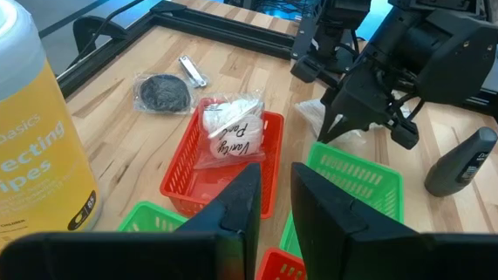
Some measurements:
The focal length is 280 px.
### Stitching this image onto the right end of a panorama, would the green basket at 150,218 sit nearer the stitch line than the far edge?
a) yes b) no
a) yes

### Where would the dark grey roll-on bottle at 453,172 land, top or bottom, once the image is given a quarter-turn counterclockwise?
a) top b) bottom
a) top

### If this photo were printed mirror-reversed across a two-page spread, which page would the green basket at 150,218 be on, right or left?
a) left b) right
b) right

